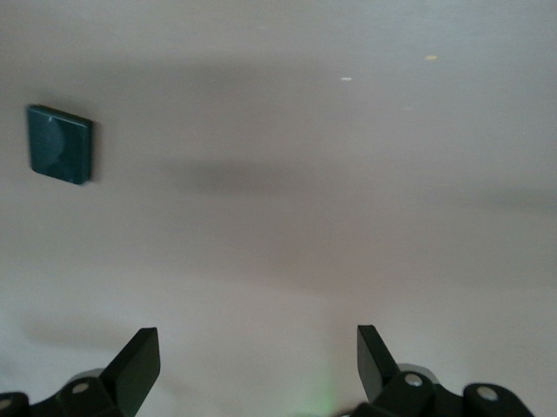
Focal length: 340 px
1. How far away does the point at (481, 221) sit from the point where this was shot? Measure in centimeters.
39.8 centimeters.
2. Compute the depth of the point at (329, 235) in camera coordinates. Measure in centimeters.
43.2 centimeters.
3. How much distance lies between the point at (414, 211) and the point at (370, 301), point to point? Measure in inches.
5.8 inches.
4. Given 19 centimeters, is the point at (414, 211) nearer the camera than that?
No.
